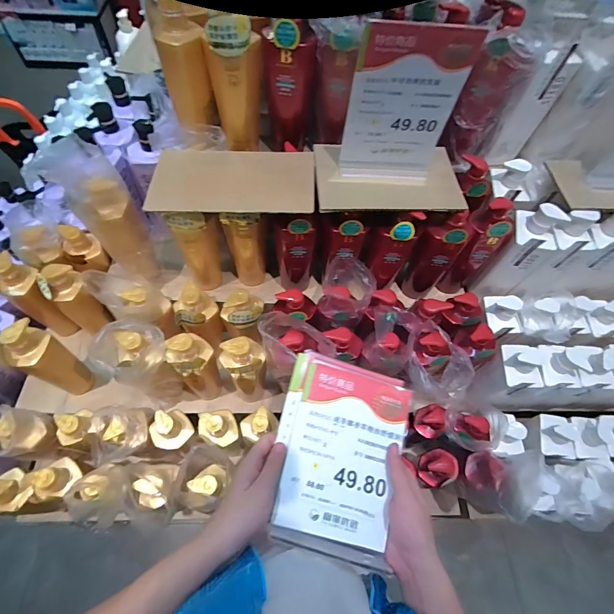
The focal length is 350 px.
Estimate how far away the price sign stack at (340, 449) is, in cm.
45.8
